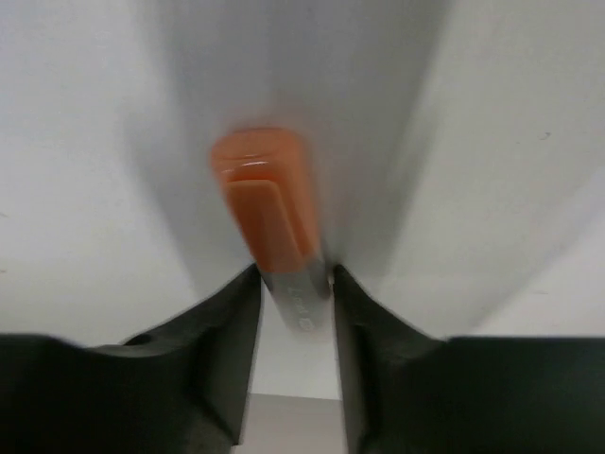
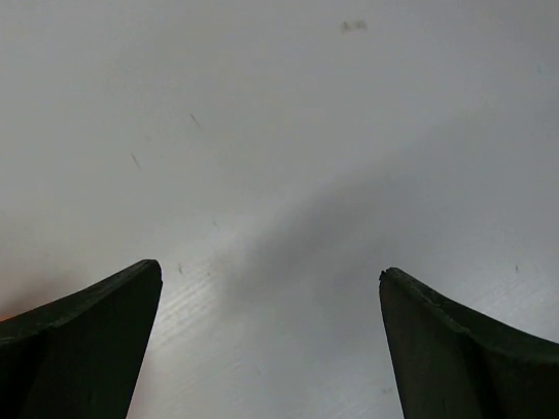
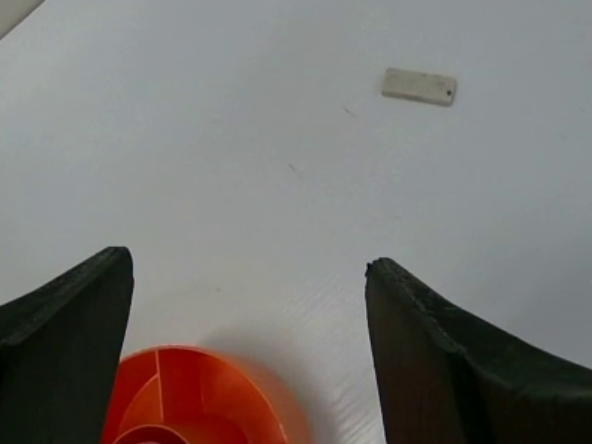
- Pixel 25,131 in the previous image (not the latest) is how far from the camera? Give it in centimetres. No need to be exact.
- 36 cm
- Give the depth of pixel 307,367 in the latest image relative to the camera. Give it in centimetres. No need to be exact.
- 43 cm
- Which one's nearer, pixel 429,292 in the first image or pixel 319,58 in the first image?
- Pixel 319,58 in the first image
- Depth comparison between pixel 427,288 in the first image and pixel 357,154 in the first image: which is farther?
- Pixel 427,288 in the first image
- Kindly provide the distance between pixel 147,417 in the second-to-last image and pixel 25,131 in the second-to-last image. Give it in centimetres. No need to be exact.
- 27 cm
